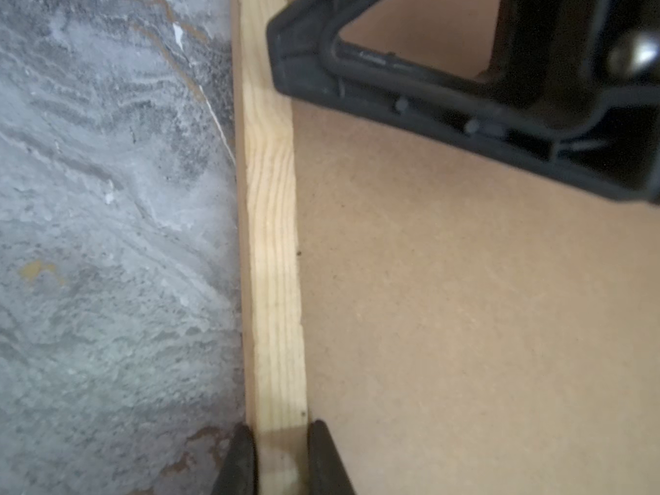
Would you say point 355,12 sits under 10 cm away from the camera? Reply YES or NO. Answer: YES.
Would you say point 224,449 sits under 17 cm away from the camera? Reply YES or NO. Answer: YES.
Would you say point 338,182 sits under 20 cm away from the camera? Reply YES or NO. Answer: YES.
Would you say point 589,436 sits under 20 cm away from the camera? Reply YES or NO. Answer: YES.
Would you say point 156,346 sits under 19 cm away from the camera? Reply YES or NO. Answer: YES.
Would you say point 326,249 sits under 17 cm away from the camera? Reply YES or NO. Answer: YES.
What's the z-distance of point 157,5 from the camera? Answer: 10.1 cm.
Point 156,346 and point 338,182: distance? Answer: approx 7.6 cm
